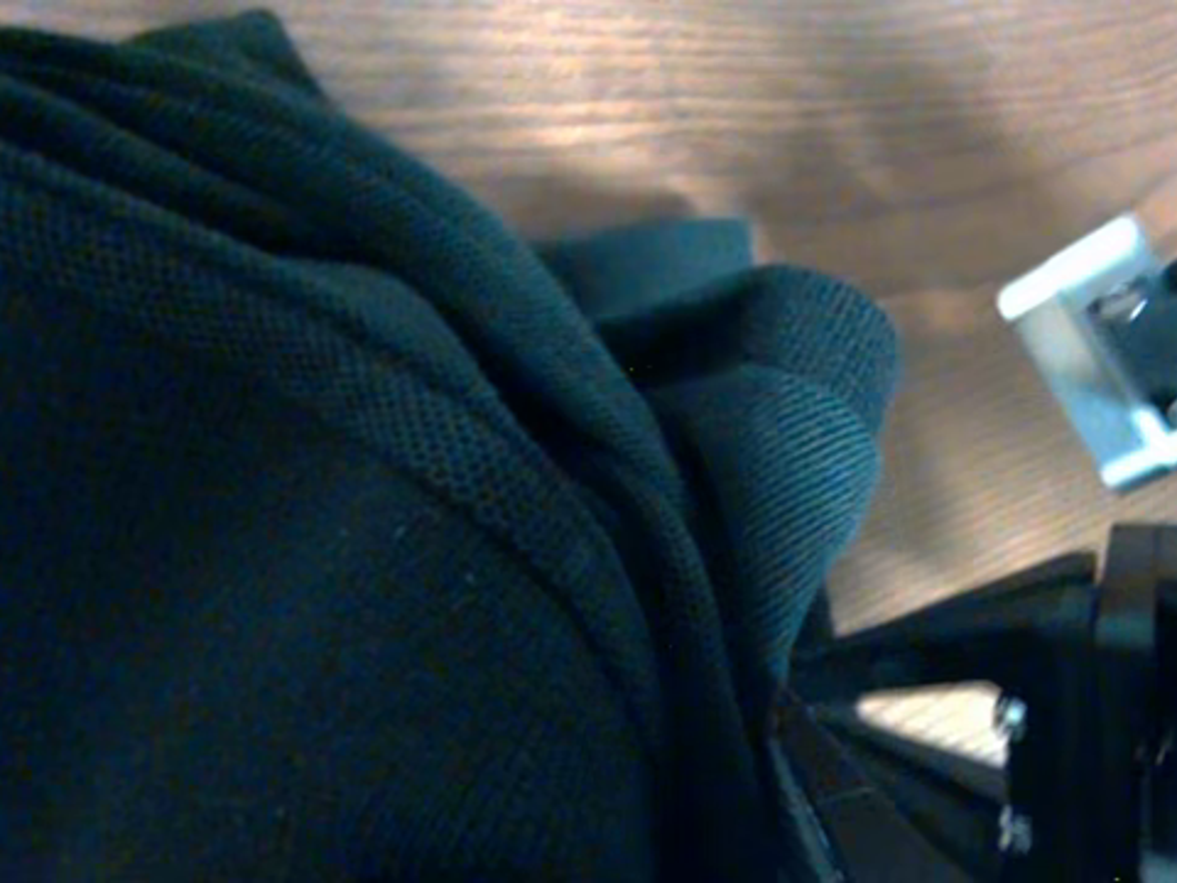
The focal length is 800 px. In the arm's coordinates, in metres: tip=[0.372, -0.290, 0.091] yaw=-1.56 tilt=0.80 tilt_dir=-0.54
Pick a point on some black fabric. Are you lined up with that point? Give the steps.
Black fabric: pixel (373, 494)
Where the gripper would land if lowered straight down: (454, 666)
Error right in the picture ≈ -0.032 m
Error up in the picture ≈ 0.027 m
Picture right, in the arm's axes = (cos(yaw), sin(yaw)) = (cos(-1.56), sin(-1.56)) = (0.011, -1.000)
Picture up, in the arm's axes = (-sin(yaw), cos(yaw)) = (1.000, 0.011)
Move = error right × picture right + error up × picture up = -0.032 × (0.011, -1.000) + 0.027 × (1.000, 0.011) = (0.027, 0.032) m
Target = tip + move = (0.372, -0.290) + (0.027, 0.032) = (0.399, -0.258) m
Length of the move = √(0.027² + 0.032²) = 0.042 m
Lined up (within 0.02 m)? 0.042 ≥ 0.02, so no
